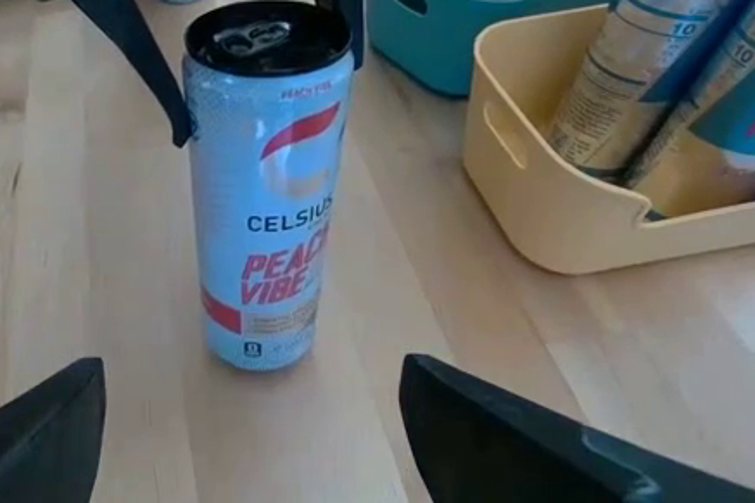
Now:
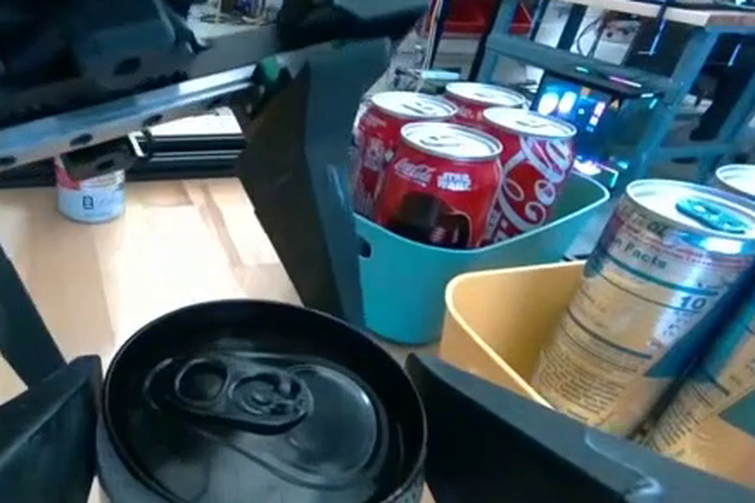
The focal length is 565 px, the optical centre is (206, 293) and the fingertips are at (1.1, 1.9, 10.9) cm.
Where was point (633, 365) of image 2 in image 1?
[629, 92]
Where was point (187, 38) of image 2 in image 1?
out of view
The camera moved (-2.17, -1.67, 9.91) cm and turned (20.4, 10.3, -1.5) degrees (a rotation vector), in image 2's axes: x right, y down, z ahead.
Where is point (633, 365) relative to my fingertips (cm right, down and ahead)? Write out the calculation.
In image 1: (629, 92)
Lens distortion: small
With the camera's turn undone = (629, 92) rotated by (-20.4, -10.3, 1.5) degrees = (473, 319)
Disparity in x = 473 - 633 = -160 px
Pixels from centre = 473 - 206 = 267 px
Depth = (focal length · move right - pixels from centre · move ahead) / disparity = (565 · (-2.17) - 267 · 9.91) / (-160) = (-1226.05 - 2645.97) / (-160) = -3872.02 / (-160) = 24.2 cm
Right of the camera ≈ 18.6 cm
Down from the camera ≈ 3.1 cm
Offset = (right, down, depth) - fingertips = (18.6, 3.1, 24.2) - (1.1, 1.9, 10.9) = (17.5, 1.2, 13.3) cm
Between the fingers? no
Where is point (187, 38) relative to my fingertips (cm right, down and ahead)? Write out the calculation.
In image 1: out of view, so can't triangulate
Estimated depth ≈ 14.2 cm
Right of the camera = (x - centre x) · depth / focal length = (187 - 206) · 14.2 / 565 = -0.5 cm
Down from the camera = (y - centre y) · depth / focal length = (38 - 293) · 14.2 / 565 = -6.4 cm
Offset = (right, down, depth) - fingertips = (-0.5, -6.4, 14.2) - (1.1, 1.9, 10.9) = (-1.6, -8.3, 3.3) cm
Between the fingers? no
